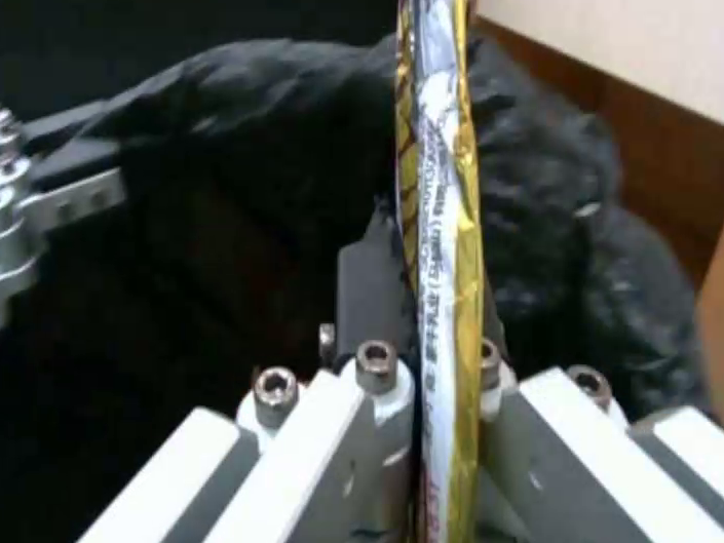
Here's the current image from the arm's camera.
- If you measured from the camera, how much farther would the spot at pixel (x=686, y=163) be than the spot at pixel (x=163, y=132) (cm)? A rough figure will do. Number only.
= 58
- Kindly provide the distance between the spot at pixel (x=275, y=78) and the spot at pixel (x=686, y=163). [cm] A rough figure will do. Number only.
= 78
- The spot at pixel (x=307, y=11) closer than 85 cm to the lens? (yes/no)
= Yes.
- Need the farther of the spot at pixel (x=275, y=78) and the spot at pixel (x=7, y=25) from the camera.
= spot at pixel (x=7, y=25)
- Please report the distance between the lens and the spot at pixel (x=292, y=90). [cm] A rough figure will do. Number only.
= 17
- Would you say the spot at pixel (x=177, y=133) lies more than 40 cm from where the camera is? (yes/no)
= No.
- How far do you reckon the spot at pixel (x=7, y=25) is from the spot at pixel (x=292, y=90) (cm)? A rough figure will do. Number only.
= 52
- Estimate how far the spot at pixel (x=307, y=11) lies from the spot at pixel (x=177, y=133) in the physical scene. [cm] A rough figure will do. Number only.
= 54
